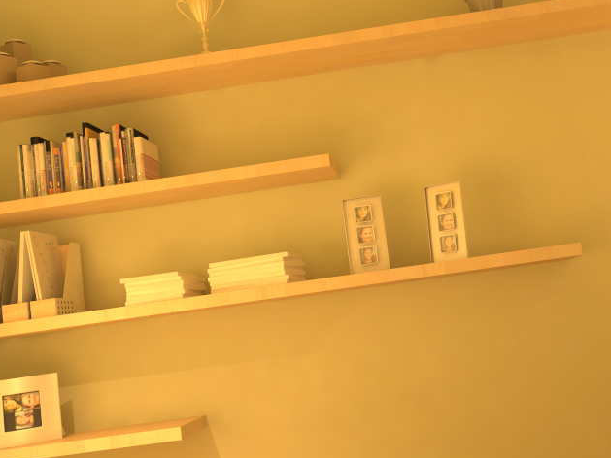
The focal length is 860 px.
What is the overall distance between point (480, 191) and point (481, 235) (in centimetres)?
16

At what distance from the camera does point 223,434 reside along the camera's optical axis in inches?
121

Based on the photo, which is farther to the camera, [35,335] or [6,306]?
[35,335]

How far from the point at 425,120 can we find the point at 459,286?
607mm

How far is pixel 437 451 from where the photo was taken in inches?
117

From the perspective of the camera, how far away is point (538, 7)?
274cm

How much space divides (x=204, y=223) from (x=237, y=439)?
77cm

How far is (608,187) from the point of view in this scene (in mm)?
2951

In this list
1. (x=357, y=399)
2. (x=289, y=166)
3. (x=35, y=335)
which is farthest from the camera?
(x=35, y=335)

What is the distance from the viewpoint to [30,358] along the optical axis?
10.5ft

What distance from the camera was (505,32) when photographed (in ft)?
9.52

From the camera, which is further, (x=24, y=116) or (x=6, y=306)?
(x=24, y=116)

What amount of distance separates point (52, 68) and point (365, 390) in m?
1.60

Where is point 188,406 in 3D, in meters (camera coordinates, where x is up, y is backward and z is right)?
(-0.62, -3.11, -0.41)

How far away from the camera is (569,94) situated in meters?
3.00

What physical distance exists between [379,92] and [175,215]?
0.87 m

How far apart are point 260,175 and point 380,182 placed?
478 millimetres

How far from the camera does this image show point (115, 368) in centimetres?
316

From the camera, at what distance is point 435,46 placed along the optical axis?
297 centimetres

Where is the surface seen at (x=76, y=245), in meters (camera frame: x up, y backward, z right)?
(-0.06, -3.15, -0.81)

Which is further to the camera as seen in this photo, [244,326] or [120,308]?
[244,326]

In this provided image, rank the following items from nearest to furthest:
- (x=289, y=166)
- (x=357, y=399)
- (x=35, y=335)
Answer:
(x=289, y=166) < (x=357, y=399) < (x=35, y=335)

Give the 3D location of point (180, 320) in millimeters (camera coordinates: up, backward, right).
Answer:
(-325, -3141, -443)
